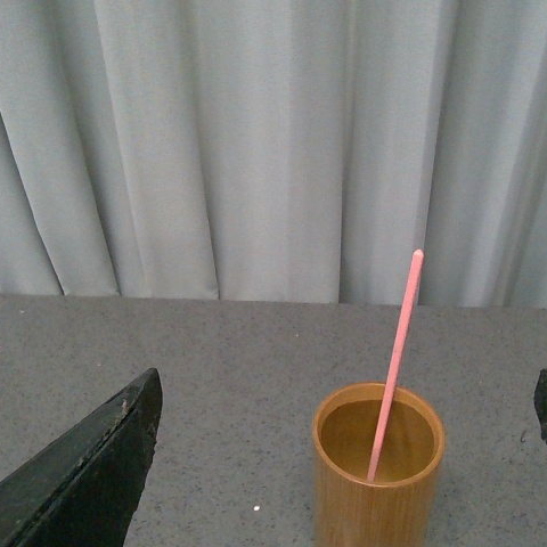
Distance of the cup seen at [384, 512] from the gripper fingertips? Answer in centimetres.
Answer: 20.3 centimeters
